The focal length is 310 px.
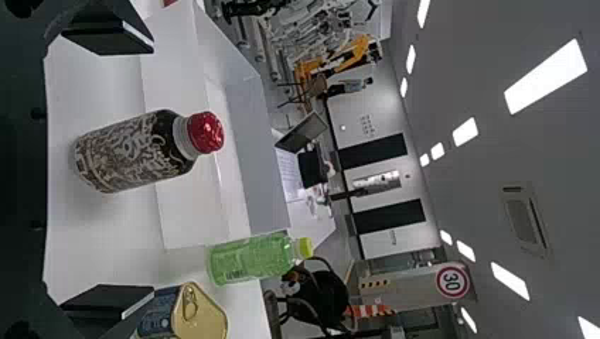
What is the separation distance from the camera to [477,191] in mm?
4981

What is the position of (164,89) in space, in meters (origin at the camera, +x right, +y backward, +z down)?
(-0.182, -0.398, -0.102)

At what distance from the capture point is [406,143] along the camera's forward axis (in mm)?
7988

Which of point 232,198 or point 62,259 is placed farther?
point 232,198

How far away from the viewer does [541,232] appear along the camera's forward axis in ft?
11.059

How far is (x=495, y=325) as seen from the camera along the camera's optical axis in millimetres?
5616

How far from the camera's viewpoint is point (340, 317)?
1.666 m

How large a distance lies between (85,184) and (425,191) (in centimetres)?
857.5

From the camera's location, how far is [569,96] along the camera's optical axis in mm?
2521

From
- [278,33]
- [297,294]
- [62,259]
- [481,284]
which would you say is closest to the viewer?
[62,259]

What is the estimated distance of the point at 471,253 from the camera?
602.7 cm

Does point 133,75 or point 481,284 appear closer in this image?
point 133,75

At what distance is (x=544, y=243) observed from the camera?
3355 mm

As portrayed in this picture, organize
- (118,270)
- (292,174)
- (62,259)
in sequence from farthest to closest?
(292,174) > (118,270) > (62,259)

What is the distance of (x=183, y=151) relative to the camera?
0.275 m

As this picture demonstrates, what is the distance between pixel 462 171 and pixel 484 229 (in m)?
1.069

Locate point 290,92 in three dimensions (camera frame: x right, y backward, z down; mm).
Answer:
(-244, -5370, -1323)

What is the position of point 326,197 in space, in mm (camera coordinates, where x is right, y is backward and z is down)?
(145, -2089, 197)

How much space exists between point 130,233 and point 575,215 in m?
3.625

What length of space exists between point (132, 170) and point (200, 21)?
11.45 inches

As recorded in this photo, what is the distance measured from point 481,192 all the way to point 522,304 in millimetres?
1645

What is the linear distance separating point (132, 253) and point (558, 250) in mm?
4049

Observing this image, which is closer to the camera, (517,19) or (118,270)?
(118,270)
